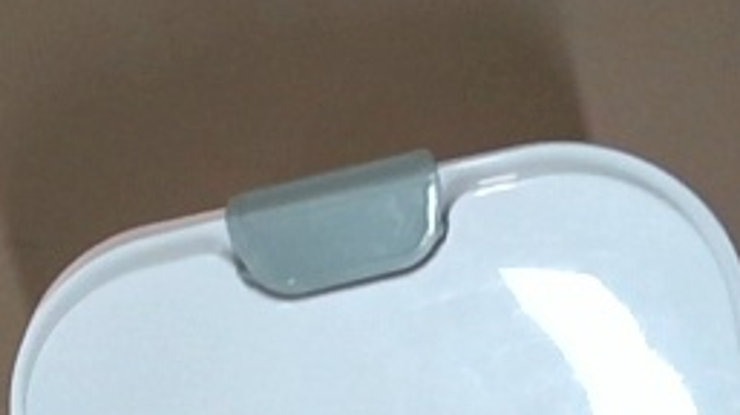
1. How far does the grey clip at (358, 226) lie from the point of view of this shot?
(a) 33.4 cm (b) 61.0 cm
(a)
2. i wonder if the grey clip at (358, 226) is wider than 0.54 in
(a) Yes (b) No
(a)
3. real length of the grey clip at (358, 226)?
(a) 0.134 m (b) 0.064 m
(b)
